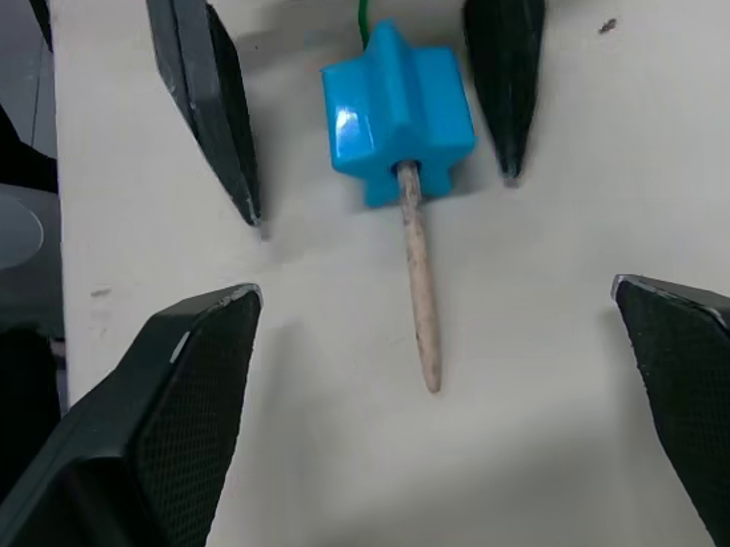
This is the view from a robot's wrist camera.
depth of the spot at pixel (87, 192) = 14.2 cm.
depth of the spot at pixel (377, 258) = 12.3 cm.
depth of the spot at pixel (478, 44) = 13.1 cm.
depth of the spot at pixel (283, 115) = 14.4 cm.
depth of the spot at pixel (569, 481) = 9.6 cm.
